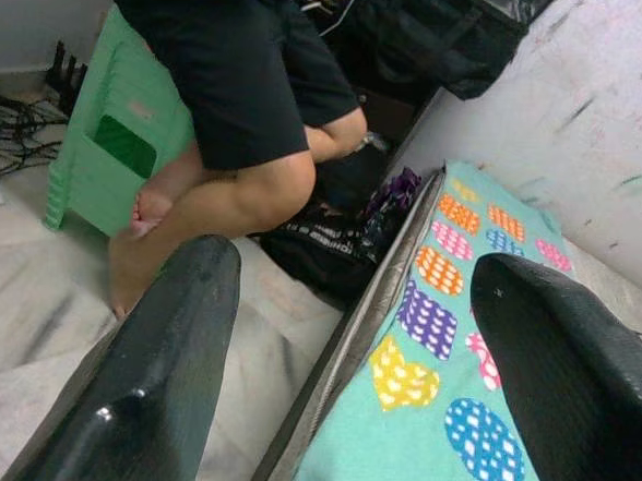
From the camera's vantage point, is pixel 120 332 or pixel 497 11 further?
pixel 497 11

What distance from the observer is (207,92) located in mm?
692

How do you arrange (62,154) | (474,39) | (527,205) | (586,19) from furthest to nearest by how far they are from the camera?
1. (527,205)
2. (586,19)
3. (474,39)
4. (62,154)

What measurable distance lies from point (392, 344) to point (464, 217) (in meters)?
0.621

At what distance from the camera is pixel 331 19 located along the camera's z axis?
1129 millimetres

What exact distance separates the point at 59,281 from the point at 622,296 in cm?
155.8

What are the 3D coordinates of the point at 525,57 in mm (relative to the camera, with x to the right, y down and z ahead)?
(647, -579, 1366)

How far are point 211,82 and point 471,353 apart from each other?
1.992ft

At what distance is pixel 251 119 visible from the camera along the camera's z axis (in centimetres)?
69.2

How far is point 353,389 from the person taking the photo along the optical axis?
21.58 inches

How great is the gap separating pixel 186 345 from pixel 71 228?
1120 mm

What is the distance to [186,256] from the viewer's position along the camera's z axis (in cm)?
8.4

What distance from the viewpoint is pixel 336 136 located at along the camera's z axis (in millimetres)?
975

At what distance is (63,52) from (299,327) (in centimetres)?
110.6

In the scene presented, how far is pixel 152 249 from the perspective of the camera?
82.4 centimetres

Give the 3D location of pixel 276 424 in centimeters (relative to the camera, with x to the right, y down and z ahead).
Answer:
(-9.2, 38.8, 93.0)

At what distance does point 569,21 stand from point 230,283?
5.143ft

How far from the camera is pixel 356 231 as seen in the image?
1.254 m

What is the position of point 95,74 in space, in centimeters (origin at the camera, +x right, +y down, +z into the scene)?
(-42.6, -31.4, 83.6)

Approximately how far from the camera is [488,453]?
0.581 metres

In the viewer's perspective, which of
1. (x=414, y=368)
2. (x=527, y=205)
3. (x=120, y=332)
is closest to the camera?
(x=120, y=332)

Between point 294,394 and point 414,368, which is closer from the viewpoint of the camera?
point 414,368
